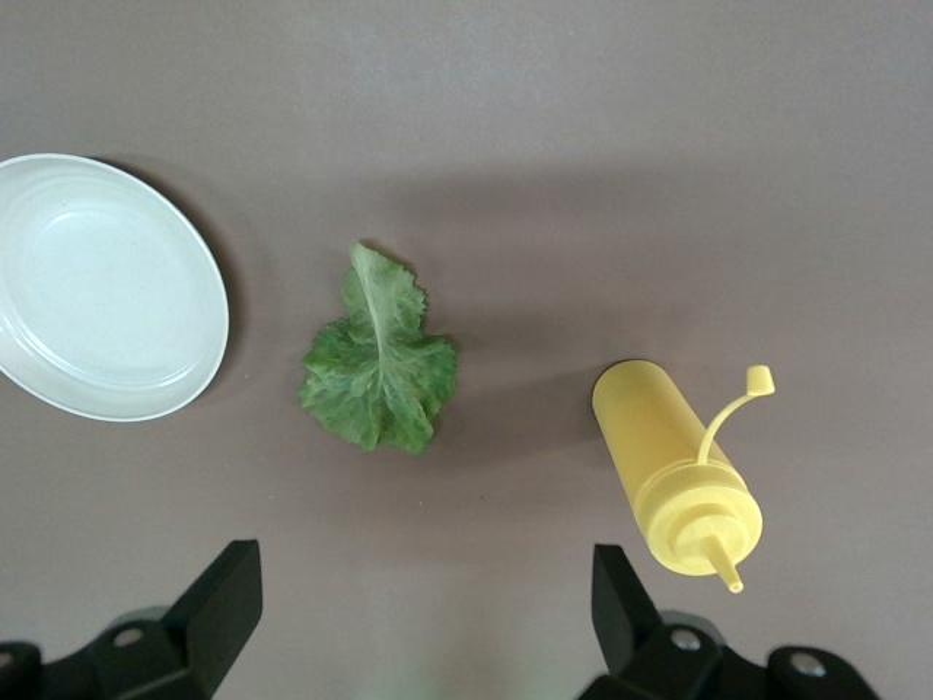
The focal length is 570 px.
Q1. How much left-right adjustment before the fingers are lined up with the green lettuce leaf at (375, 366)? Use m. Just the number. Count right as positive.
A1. -0.058

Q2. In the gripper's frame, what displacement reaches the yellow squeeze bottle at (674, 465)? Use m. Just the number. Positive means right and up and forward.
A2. (0.125, -0.020, 0.145)

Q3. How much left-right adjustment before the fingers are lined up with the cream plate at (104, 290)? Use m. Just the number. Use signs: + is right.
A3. -0.262

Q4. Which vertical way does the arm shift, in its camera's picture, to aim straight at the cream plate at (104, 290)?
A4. up

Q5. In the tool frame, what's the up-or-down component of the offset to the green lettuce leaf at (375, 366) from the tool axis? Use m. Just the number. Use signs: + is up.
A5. 0.018

